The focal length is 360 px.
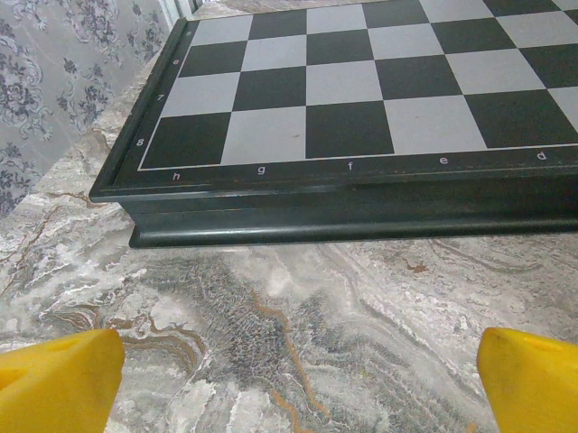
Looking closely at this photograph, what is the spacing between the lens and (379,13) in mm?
242

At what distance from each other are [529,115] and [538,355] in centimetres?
13.2

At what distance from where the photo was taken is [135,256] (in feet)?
0.618

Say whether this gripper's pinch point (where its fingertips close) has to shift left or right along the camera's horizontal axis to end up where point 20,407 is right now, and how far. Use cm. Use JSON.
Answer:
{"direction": "left", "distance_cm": 5.0}

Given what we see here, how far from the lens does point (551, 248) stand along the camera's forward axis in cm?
16.5

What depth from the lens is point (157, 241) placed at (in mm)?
189

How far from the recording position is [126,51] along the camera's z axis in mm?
373

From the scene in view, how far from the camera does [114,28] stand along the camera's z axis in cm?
35.2

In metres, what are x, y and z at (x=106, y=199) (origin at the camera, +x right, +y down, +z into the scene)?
(-0.085, -0.008, 0.159)

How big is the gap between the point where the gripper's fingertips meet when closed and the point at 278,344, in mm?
62

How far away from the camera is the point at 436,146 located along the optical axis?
0.157 metres

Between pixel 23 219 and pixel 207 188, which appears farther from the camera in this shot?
pixel 23 219

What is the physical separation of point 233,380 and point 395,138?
12.7 centimetres

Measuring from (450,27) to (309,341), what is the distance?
0.681 ft

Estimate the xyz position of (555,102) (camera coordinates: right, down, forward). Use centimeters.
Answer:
(12.5, -5.5, 16.7)

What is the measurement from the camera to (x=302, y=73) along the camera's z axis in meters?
0.205

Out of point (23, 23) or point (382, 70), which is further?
point (23, 23)

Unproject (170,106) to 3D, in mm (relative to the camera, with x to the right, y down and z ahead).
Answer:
(-69, -62, 198)

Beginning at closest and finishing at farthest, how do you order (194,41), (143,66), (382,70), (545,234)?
(545,234) < (382,70) < (194,41) < (143,66)

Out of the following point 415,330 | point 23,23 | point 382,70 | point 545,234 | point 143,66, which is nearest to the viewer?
point 415,330

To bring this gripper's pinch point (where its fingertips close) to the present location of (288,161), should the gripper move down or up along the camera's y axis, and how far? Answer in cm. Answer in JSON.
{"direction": "up", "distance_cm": 6.0}

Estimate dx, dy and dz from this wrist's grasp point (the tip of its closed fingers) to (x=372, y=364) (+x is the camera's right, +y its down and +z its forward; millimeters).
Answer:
(31, 25, 50)

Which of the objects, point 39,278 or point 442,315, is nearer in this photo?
point 442,315

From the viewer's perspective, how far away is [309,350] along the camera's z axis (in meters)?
0.149

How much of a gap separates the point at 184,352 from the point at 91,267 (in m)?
0.076

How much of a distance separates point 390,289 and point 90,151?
22.2 cm
